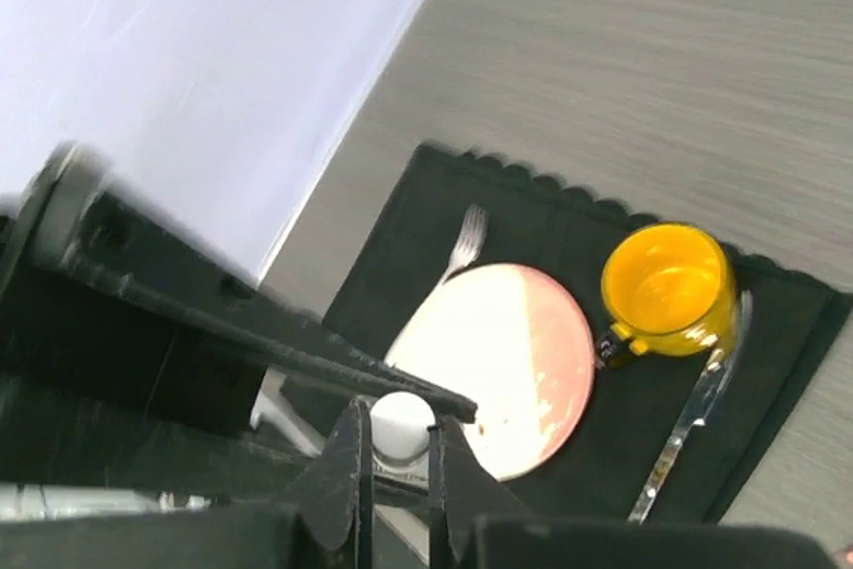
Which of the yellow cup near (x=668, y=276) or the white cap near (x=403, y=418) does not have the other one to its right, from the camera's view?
the yellow cup
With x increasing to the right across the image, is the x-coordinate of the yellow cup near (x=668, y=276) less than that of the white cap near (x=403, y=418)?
no
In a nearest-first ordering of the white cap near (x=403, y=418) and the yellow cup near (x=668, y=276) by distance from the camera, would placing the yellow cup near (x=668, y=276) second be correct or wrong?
correct
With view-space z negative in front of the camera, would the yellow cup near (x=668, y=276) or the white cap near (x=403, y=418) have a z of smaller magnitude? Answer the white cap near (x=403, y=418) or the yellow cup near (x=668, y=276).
the white cap
